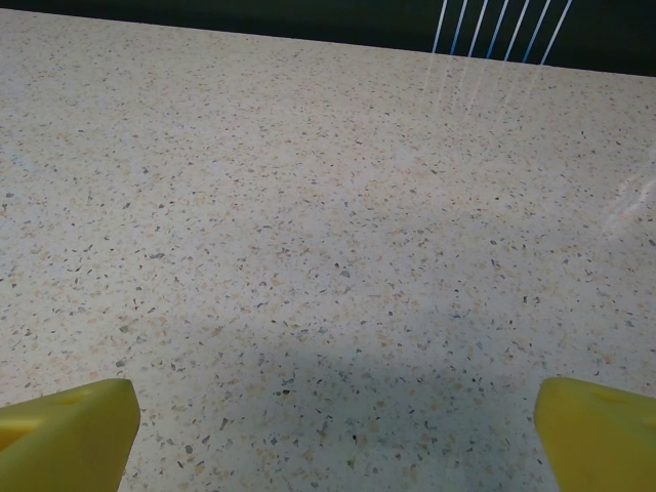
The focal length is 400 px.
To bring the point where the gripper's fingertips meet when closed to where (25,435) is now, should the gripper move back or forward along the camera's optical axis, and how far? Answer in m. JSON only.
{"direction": "back", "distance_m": 0.027}

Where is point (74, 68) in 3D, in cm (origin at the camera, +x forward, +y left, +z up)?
(33.9, 21.8, 15.5)

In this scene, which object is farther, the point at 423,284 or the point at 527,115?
the point at 527,115

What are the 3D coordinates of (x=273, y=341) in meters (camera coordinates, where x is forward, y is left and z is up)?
(0.187, 0.026, -0.043)

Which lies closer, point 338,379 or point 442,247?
point 338,379

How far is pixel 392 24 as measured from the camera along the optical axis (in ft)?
1.305

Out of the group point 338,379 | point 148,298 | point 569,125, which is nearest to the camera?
point 338,379

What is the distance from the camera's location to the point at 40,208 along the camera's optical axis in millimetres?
233

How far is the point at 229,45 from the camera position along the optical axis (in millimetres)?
379

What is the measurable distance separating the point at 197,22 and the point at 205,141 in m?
0.223

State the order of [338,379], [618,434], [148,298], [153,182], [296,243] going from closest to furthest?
[618,434] → [338,379] → [148,298] → [296,243] → [153,182]

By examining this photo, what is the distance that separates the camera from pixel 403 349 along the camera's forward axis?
18.8 cm

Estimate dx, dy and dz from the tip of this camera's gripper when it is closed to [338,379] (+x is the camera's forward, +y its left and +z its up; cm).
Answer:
(8.4, -0.3, -2.3)

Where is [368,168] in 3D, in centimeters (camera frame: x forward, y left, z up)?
(27.1, -2.6, 5.5)

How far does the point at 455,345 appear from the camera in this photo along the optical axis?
0.190m

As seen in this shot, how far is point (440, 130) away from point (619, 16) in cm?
23.2

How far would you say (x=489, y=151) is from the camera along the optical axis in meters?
0.292

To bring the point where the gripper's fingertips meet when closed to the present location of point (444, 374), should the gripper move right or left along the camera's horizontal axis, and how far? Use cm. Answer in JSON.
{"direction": "right", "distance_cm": 5.0}

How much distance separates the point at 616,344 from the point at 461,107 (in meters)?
0.214

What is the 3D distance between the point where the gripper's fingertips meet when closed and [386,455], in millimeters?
83

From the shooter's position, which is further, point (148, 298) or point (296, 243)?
point (296, 243)

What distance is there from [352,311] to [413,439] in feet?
0.210

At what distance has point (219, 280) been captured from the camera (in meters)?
0.207

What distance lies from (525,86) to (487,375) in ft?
0.948

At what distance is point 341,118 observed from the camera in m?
0.308

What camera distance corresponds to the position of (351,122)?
30.6 cm

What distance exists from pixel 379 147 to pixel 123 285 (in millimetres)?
188
